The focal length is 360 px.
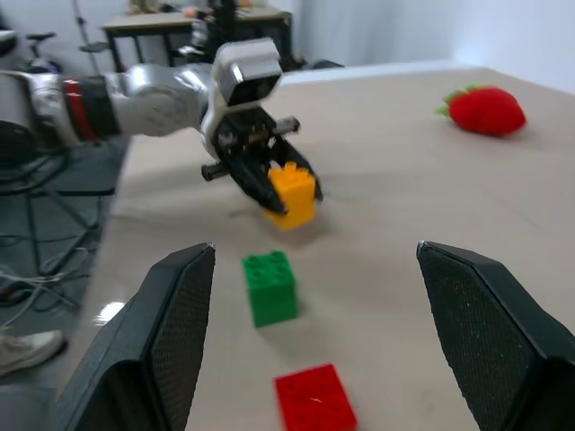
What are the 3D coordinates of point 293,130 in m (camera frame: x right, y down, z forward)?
(0.009, -0.083, 0.355)

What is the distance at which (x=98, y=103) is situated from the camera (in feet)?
1.050

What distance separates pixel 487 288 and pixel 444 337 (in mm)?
23

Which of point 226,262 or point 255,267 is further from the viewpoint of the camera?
point 226,262

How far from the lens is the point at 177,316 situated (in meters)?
0.072

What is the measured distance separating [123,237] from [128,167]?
0.508 ft

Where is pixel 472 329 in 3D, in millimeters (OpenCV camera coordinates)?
(40, 24, 76)

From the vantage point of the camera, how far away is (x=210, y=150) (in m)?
0.343

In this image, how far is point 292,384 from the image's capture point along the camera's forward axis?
160 mm

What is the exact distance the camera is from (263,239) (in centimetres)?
31.2

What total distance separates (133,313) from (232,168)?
0.860 ft

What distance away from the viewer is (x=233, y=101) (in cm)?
29.9

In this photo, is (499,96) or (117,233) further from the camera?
(499,96)

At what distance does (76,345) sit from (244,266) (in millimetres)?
119

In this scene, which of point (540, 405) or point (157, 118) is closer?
point (540, 405)

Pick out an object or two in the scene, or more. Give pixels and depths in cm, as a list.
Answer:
- red cube [315,411]: 15.1 cm

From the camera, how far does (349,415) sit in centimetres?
15.1

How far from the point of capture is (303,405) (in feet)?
0.502
